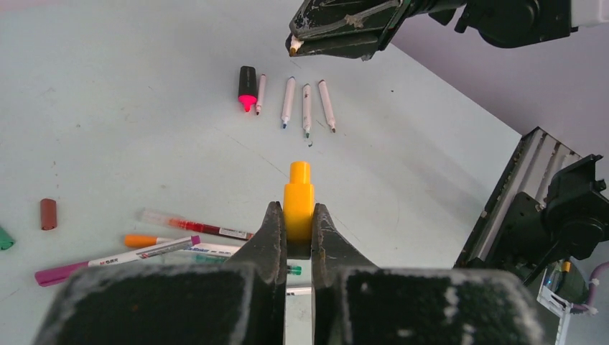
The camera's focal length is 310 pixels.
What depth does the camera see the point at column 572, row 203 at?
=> 325 millimetres
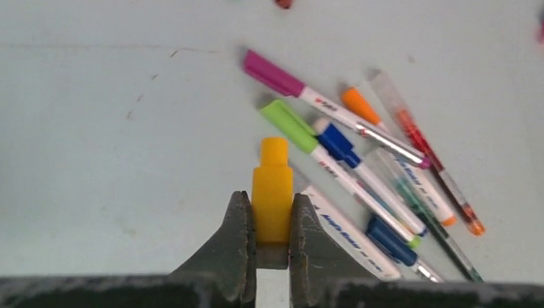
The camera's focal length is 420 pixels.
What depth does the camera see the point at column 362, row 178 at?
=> 274 millimetres
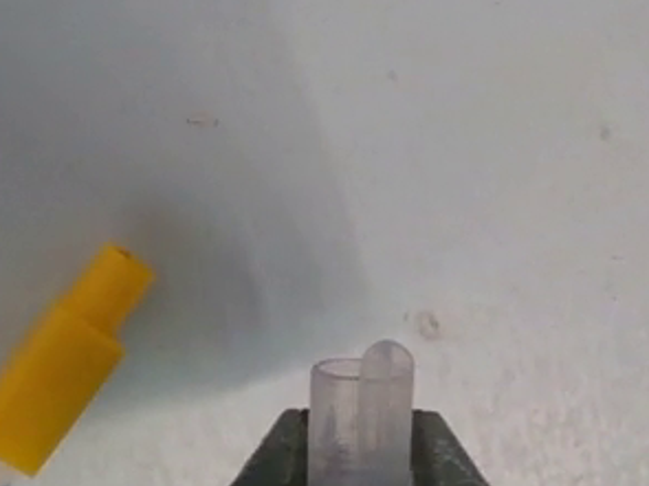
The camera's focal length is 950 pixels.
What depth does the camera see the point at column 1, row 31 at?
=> 138 millimetres
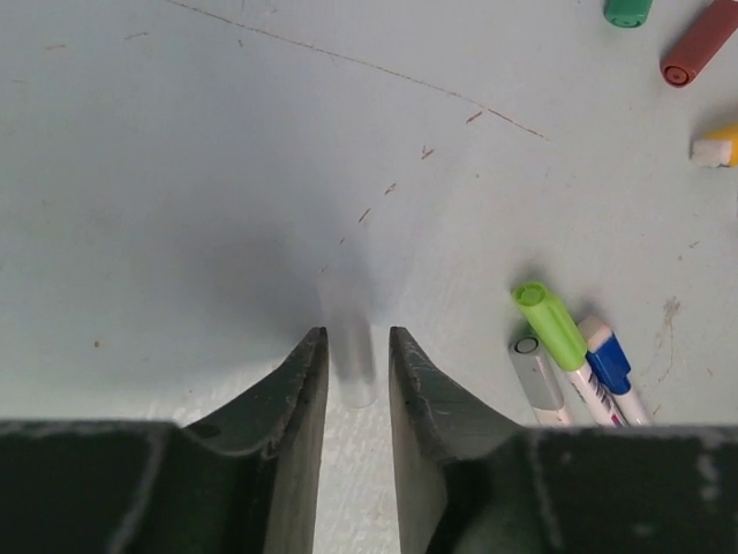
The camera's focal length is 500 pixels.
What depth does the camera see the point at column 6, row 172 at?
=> 109 millimetres
